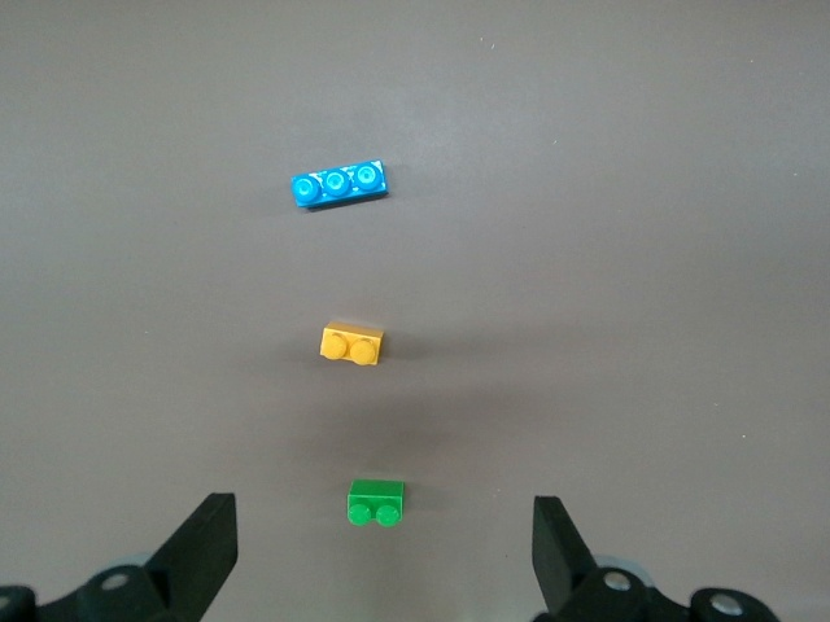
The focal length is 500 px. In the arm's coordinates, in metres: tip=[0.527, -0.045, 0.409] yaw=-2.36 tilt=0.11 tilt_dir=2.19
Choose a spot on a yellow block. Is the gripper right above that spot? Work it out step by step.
Yellow block: at (346, 342)
Where the gripper would land: (416, 297)
Offset right in the picture ≈ -0.075 m
Offset up in the picture ≈ -0.041 m
Picture right, in the arm's axes = (cos(yaw), sin(yaw)) = (cos(-2.36), sin(-2.36)) = (-0.710, -0.704)
Picture up, in the arm's axes = (-sin(yaw), cos(yaw)) = (0.704, -0.710)
Move = offset right · picture right + offset up · picture up = -0.075 · (-0.710, -0.704) + (-0.041) · (0.704, -0.710) = (0.024, 0.082) m
New position = tip + move = (0.527, -0.045) + (0.024, 0.082) = (0.551, 0.037) m
Distance to move = √(0.024² + 0.082²) = 0.085 m
Lined up (within 0.02 m)? 0.085 ≥ 0.02, so no
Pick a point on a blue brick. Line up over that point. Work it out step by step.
Blue brick: at (353, 182)
Where the gripper would land: (416, 297)
Offset right in the picture ≈ -0.060 m
Offset up in the picture ≈ 0.127 m
Picture right, in the arm's axes = (cos(yaw), sin(yaw)) = (cos(-2.36), sin(-2.36)) = (-0.710, -0.704)
Picture up, in the arm's axes = (-sin(yaw), cos(yaw)) = (0.704, -0.710)
Move = offset right · picture right + offset up · picture up = -0.060 · (-0.710, -0.704) + 0.127 · (0.704, -0.710) = (0.132, -0.048) m
New position = tip + move = (0.527, -0.045) + (0.132, -0.048) = (0.659, -0.093) m
Distance to move = √(0.132² + (-0.048)²) = 0.140 m
Lined up before moving (within 0.02 m)? 0.140 ≥ 0.02, so no
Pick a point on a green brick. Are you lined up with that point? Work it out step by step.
Green brick: at (376, 499)
Where the gripper would land: (416, 297)
Offset right in the picture ≈ -0.051 m
Offset up in the picture ≈ -0.229 m
Picture right, in the arm's axes = (cos(yaw), sin(yaw)) = (cos(-2.36), sin(-2.36)) = (-0.710, -0.704)
Picture up, in the arm's axes = (-sin(yaw), cos(yaw)) = (0.704, -0.710)
Move = offset right · picture right + offset up · picture up = -0.051 · (-0.710, -0.704) + (-0.229) · (0.704, -0.710) = (-0.125, 0.198) m
New position = tip + move = (0.527, -0.045) + (-0.125, 0.198) = (0.402, 0.153) m
Distance to move = √((-0.125)² + 0.198²) = 0.234 m
Lined up (within 0.02 m)? 0.234 ≥ 0.02, so no
